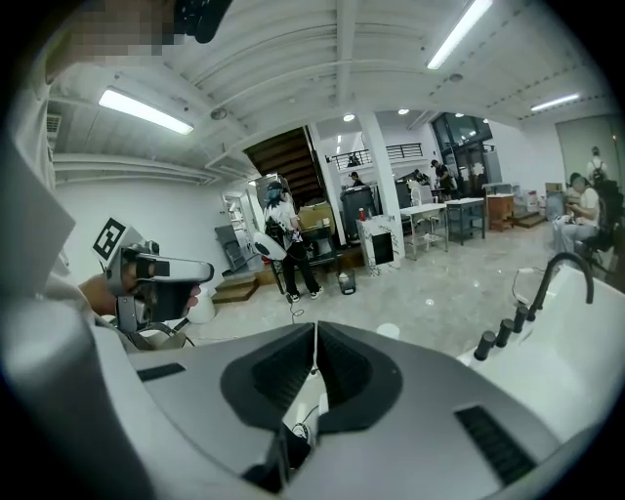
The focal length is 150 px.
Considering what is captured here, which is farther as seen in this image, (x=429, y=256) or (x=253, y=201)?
(x=253, y=201)

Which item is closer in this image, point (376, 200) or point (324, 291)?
point (324, 291)

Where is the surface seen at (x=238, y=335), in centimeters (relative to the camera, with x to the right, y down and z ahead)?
(-89.9, 99.6, 147.9)

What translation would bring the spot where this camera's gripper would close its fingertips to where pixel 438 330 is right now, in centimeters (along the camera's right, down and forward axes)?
(99.3, 58.9, 78.6)

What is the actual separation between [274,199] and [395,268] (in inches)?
75.15

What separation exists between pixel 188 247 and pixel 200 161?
178.4 centimetres

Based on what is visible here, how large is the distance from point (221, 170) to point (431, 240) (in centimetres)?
433.5

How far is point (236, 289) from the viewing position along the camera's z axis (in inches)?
102.27

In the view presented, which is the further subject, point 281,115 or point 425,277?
point 281,115

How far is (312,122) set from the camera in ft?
6.98

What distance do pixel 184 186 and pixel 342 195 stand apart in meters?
3.33

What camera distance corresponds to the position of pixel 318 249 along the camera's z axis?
282.7cm

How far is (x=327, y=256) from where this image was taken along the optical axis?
2.43 meters

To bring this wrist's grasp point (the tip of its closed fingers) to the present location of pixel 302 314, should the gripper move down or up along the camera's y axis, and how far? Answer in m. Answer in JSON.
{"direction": "down", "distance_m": 0.710}

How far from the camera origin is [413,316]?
1.14 m

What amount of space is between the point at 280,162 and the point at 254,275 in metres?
2.53

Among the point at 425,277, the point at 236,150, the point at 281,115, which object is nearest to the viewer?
the point at 425,277

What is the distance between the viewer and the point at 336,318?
4.756 ft

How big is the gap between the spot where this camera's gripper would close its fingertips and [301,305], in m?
1.88

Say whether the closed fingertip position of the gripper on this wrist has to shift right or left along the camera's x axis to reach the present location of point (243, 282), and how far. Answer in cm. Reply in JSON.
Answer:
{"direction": "left", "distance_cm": 135.8}

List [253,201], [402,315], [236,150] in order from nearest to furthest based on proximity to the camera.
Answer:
[402,315]
[236,150]
[253,201]

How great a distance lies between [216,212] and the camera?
3262 millimetres

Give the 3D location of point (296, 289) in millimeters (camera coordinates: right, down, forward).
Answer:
(-266, 543, 2001)

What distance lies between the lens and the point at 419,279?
1.63 m

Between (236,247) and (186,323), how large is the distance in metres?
2.10

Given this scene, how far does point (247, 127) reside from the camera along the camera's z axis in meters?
1.99

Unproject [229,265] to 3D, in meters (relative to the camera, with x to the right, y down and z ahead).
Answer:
(-2.116, 0.361, 3.308)
